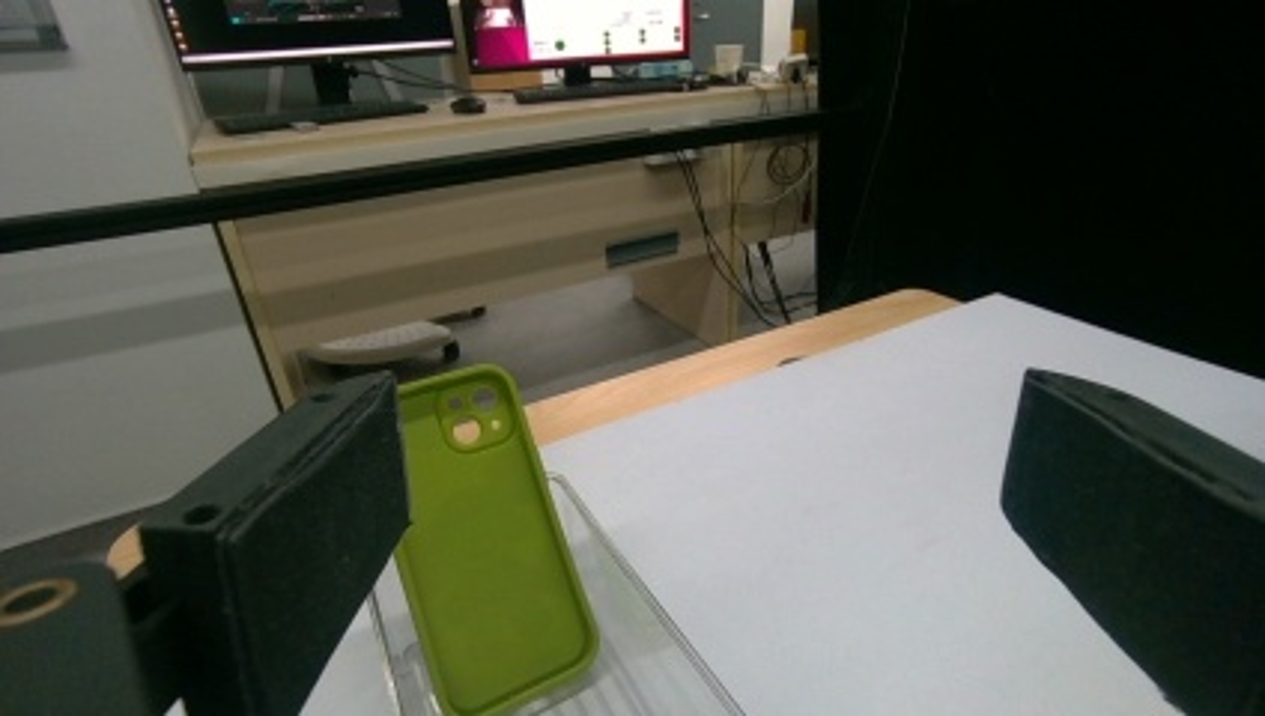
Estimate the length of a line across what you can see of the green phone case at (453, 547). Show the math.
Actual size: about 7.5 cm
Endpoints: (397, 567), (555, 514)
Size in the image = sqrt((555 - 397)^2 + (567 - 514)^2) = 167 px
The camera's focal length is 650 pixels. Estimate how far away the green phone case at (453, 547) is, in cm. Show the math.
Distance from the camera = focal length * actual size / size in the image = 650 * 7.5 / 167 = 29.2 cm
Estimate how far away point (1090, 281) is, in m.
1.151
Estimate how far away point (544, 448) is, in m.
0.476
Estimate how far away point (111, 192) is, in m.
1.096
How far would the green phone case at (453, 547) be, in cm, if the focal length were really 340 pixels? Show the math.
Distance from the camera = focal length * actual size / size in the image = 340 * 7.5 / 167 = 15.3 cm
